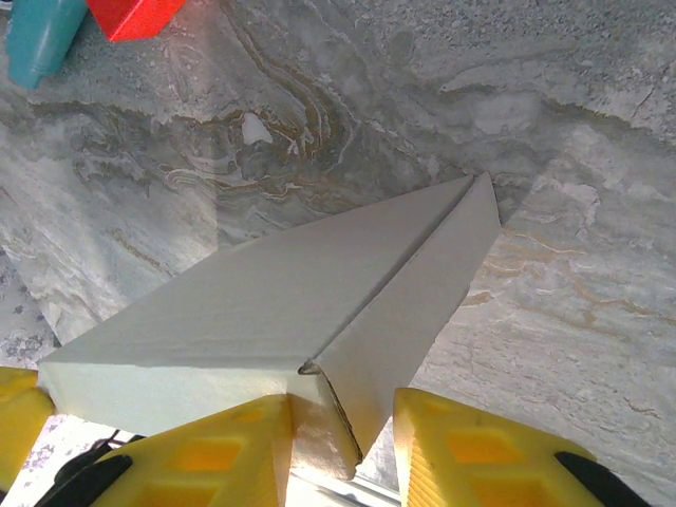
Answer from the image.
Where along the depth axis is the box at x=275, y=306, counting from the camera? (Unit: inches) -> 5.0 inches.
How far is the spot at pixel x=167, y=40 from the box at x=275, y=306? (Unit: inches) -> 7.6 inches.
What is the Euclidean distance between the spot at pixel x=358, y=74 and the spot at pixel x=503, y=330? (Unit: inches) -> 5.6 inches.
